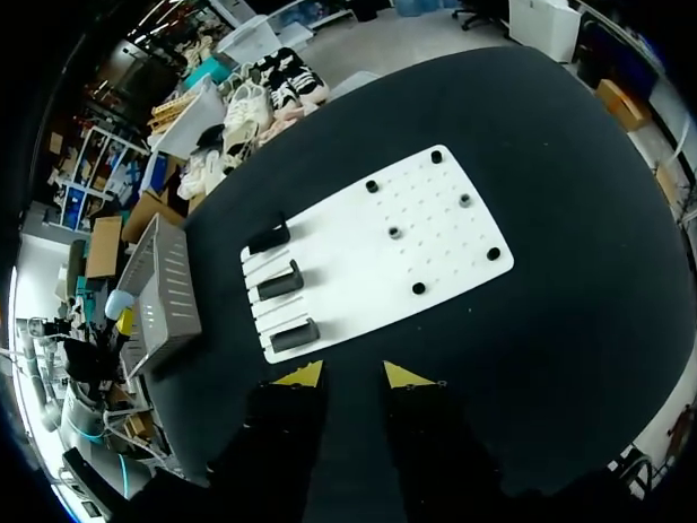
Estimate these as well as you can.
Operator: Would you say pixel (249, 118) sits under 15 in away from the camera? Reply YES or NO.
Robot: NO
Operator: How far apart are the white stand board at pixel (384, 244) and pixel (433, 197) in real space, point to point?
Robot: 2.8 in
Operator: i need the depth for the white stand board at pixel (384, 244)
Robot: 9.5 in
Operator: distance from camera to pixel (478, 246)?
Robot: 8.1 in
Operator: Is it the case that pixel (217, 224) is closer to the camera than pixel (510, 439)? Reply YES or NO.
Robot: NO
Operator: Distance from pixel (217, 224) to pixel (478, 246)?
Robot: 15.3 in
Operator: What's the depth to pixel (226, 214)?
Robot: 14.1 in
